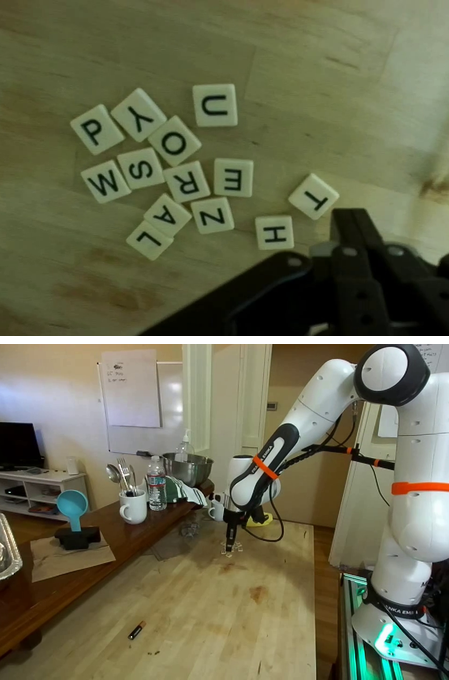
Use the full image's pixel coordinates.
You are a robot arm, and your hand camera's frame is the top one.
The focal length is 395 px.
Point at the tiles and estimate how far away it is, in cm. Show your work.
Pixel: (187, 181)
Edge pixels: (181, 164), (192, 199)
Span in the image = sqrt((192 - 181)**2 + (199 - 164)**2) = 37 px
Physical span ~ 1.9 cm
Distance from the camera = focal length * physical span / span in the image = 395 * 1.9 / 37 = 20.3 cm
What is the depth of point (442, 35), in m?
0.166
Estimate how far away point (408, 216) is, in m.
0.203
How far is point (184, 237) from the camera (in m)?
0.211
